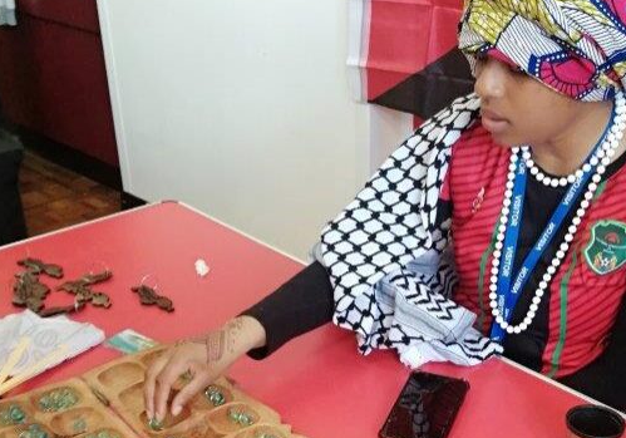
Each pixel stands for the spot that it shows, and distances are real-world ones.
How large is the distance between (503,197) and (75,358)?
64cm

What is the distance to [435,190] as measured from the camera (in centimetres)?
123

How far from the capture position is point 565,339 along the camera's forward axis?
1.22 m

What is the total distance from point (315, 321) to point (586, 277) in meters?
0.38

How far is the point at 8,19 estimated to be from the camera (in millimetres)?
3710

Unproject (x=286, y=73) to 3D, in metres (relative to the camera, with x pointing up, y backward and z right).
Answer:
(0.42, -2.45, -0.08)

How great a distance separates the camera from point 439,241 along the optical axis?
4.26 feet

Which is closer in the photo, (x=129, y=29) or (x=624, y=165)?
(x=624, y=165)

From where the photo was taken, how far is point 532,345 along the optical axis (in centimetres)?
124

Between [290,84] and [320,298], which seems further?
[290,84]

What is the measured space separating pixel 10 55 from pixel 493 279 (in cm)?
325

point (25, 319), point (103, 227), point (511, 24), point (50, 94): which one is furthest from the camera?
point (50, 94)

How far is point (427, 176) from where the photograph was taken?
124cm

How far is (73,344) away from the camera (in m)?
1.19

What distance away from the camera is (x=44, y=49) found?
3654 millimetres

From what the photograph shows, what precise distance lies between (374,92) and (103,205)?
1727mm

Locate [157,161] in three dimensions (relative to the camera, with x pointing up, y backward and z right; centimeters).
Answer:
(21, -313, -57)

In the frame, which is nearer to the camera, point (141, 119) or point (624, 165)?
point (624, 165)

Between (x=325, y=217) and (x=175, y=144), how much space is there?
752 millimetres

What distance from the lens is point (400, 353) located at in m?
1.14

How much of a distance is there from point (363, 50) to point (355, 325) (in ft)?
3.73

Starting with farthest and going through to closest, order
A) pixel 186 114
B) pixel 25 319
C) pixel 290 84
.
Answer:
pixel 186 114 > pixel 290 84 > pixel 25 319

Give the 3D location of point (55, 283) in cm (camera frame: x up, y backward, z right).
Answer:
(-10, -136, -41)
